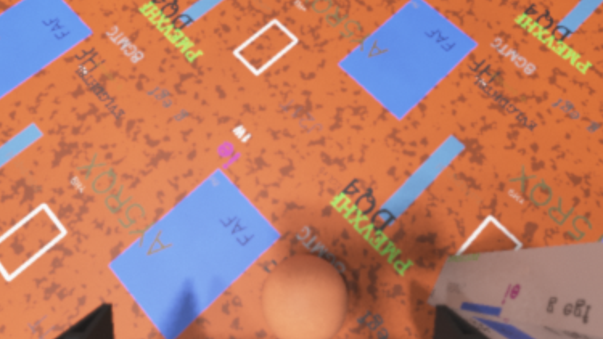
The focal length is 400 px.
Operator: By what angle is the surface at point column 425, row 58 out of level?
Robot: Roughly 0 deg
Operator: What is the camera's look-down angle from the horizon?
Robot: Roughly 75 deg
